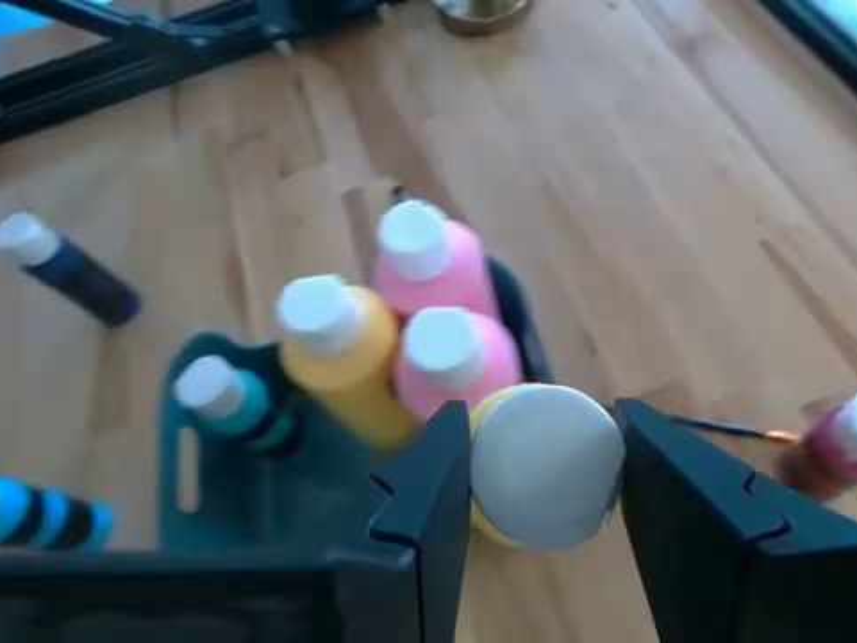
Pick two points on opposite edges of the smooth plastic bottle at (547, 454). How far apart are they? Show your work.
True size ≈ 2.7 cm
Edges: (547, 384), (547, 551)
Size in pixels = 551 − 384 = 167 px
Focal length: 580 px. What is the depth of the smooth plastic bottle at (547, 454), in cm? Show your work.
Depth = focal length × true size ÷ size in pixels = 580 × 2.7 ÷ 167 = 9.4 cm
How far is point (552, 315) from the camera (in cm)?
39.3
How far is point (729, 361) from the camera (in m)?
0.36
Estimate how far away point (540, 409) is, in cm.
9.6
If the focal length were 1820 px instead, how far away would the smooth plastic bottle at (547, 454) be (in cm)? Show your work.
Depth = focal length × true size ÷ size in pixels = 1820 × 2.7 ÷ 167 = 29.4 cm
